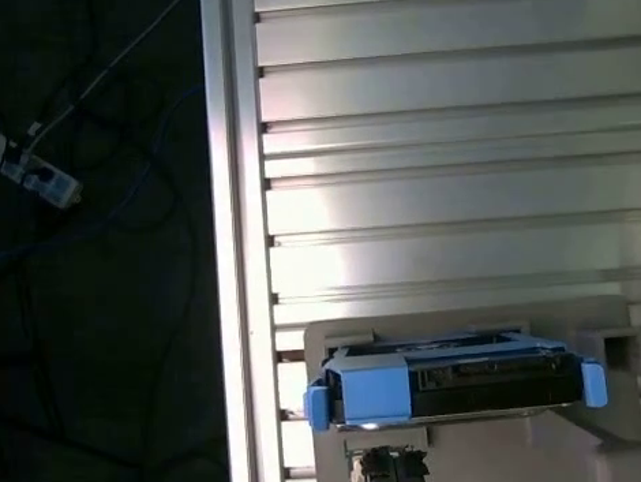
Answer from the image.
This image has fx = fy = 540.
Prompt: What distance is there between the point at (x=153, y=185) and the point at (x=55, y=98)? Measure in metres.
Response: roughly 0.294 metres

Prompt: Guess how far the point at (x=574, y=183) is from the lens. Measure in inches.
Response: roughly 14.0 inches

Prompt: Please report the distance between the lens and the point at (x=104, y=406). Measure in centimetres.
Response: roughly 117.4 centimetres

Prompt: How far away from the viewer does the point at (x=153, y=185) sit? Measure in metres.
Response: roughly 1.217 metres

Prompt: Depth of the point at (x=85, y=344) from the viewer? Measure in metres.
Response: roughly 1.188 metres

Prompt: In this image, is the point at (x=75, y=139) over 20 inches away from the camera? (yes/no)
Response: yes

